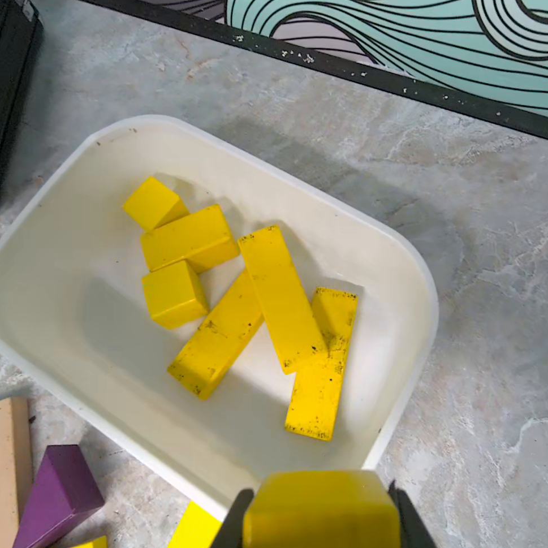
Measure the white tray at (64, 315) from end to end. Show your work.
Real span ≈ 24.6 cm
Edge pixels: (48, 181), (389, 438)
Span in pixels = √((389 - 48)² + (438 - 181)²) = 427 px
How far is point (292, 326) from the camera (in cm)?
23.8
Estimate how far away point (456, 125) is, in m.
0.323
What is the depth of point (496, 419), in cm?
24.9
